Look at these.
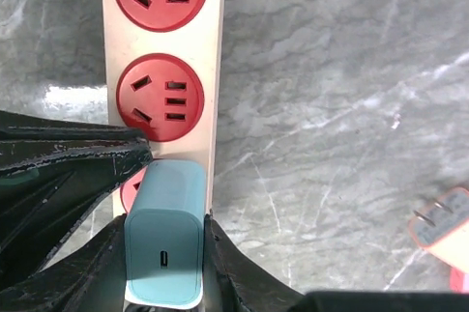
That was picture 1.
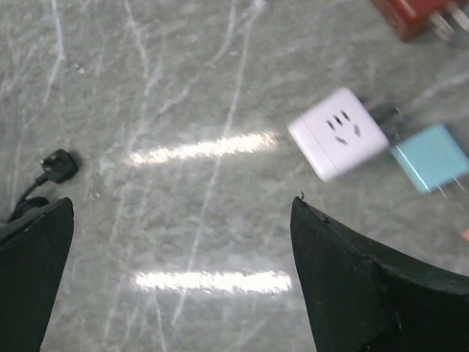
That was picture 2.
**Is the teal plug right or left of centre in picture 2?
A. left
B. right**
B.

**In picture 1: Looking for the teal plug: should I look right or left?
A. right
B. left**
B.

